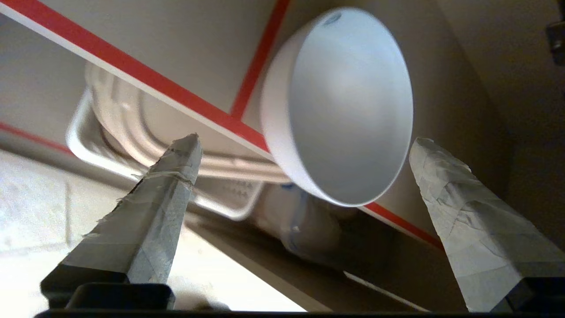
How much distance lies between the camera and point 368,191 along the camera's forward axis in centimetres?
18.9

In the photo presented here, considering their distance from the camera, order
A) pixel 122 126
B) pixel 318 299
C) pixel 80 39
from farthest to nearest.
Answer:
pixel 318 299 → pixel 122 126 → pixel 80 39

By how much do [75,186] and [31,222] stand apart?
89 mm

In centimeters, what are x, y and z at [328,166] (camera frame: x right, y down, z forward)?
(3.3, 0.3, 20.4)

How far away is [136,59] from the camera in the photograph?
153 mm

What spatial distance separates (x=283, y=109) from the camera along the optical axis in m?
0.139

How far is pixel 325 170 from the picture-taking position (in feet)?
0.660

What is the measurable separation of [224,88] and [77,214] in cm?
53.6

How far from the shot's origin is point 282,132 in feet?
0.469

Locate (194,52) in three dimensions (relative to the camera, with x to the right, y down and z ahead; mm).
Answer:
(-53, -66, 171)

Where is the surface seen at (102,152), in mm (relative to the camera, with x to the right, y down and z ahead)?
(-213, -11, 335)

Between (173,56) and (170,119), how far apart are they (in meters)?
0.108

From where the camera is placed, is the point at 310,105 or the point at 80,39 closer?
the point at 80,39

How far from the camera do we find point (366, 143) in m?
0.211

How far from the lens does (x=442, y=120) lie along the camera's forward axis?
14.52 inches

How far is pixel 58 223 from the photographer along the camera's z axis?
53.4 centimetres

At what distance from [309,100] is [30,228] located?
0.587 meters

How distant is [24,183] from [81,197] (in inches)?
3.48

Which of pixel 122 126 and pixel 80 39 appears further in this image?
pixel 122 126

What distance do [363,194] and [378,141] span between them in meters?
0.046

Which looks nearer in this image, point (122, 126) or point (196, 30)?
point (196, 30)

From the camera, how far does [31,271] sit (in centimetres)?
51.4

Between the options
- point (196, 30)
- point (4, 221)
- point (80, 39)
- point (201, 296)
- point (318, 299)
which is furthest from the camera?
point (201, 296)
